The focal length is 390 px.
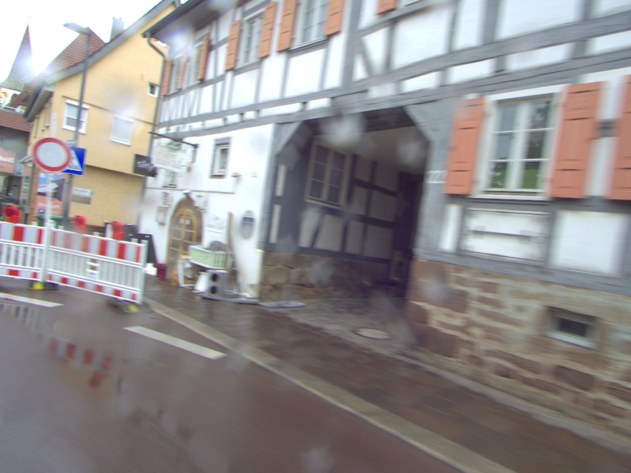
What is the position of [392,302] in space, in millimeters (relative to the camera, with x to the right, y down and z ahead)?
(1943, 1591, 9665)

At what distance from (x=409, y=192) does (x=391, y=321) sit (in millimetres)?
4118

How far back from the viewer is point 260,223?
8.18 m

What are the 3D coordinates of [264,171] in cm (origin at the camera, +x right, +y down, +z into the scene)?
(-106, -130, 822)

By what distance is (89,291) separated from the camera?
262 inches

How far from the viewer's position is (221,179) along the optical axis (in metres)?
9.39

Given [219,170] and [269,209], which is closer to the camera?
[269,209]

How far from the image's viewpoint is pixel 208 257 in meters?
8.38

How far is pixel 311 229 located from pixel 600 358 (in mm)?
5891

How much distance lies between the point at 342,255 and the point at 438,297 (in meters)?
4.35

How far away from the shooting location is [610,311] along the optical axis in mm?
3763

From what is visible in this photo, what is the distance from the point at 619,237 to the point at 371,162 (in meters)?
6.37

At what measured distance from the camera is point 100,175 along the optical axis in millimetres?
18880

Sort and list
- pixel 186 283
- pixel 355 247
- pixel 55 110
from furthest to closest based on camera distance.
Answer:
pixel 55 110 > pixel 355 247 > pixel 186 283

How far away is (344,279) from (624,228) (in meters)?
6.11

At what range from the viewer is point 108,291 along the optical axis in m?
6.53

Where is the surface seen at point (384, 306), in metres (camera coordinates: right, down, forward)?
(1.62, 1.58, 9.01)

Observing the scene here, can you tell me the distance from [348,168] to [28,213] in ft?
56.9

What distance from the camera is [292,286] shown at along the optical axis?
333 inches

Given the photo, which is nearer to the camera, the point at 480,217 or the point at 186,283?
the point at 480,217

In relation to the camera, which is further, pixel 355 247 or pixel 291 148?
pixel 355 247

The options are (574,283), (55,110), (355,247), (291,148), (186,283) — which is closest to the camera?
(574,283)

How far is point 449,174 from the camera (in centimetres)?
516
